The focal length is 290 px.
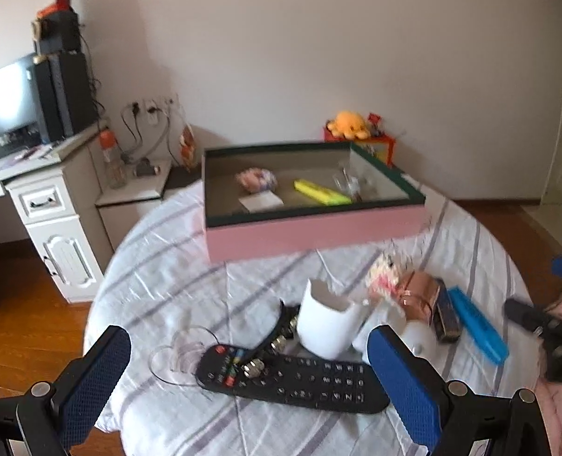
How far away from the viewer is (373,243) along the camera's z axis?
13.61 inches

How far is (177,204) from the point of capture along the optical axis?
1.365 ft

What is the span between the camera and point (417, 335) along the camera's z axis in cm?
18.6

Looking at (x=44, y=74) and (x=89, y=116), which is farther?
(x=89, y=116)

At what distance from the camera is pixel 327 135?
1363 mm

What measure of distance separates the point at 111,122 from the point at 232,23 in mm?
744

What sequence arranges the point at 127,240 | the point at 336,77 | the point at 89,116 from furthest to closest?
the point at 336,77, the point at 89,116, the point at 127,240

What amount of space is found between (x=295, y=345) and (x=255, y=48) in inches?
52.05

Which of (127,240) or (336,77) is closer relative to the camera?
(127,240)

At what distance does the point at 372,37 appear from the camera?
1.207 meters

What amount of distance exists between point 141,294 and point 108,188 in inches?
41.80

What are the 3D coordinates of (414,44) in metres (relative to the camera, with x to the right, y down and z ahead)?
(0.782, -1.035, 1.250)

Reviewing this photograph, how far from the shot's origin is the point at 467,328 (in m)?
0.227

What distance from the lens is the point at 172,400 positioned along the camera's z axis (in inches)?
6.80

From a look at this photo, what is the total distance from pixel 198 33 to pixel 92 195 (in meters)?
0.861

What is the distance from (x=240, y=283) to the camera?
0.283 meters

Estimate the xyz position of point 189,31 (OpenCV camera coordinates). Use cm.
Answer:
(-38.0, -90.7, 103.5)

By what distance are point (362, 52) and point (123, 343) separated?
157.6 cm

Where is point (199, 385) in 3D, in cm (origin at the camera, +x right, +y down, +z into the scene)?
(-5.7, 11.6, 18.2)

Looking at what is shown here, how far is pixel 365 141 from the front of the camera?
1292 millimetres

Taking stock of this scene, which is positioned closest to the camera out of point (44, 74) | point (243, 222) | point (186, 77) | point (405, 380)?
point (405, 380)

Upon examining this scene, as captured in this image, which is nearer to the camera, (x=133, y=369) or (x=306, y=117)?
(x=133, y=369)

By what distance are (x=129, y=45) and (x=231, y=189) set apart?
1.132 metres
